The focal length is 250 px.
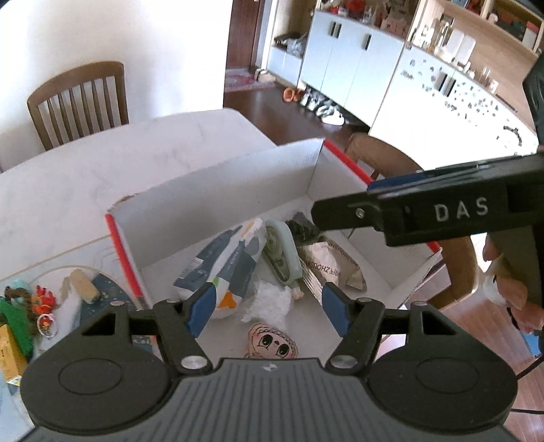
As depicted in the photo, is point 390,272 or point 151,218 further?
point 390,272

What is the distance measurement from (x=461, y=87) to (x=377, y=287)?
1608 mm

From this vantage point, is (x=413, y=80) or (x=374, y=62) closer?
(x=413, y=80)

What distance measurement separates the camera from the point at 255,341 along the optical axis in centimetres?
23.0

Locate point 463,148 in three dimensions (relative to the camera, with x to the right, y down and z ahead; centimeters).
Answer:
(125.7, -50.7, 125.3)

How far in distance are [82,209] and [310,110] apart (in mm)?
2298

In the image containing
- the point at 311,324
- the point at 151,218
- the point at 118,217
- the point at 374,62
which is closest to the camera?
the point at 118,217

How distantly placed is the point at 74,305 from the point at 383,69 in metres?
2.10

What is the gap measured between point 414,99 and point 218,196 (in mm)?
1772

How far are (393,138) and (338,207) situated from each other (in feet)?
6.40

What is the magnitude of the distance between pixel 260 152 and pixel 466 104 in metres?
1.63

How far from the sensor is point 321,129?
2.07 metres

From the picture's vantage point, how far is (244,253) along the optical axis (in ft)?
0.84

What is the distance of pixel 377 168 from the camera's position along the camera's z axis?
55.5cm

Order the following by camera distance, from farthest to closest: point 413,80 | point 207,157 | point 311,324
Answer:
point 413,80, point 207,157, point 311,324

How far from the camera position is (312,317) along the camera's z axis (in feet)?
0.93

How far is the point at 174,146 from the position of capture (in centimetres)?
44.0

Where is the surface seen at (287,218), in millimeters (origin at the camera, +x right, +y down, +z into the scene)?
(25, -12, 368)

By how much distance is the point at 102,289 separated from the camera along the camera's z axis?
260mm

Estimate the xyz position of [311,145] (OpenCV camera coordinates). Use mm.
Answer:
(55, -107, 322)

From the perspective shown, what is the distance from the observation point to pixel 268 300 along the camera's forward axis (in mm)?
271

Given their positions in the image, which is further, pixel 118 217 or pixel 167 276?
pixel 167 276

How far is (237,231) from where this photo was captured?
0.27 m
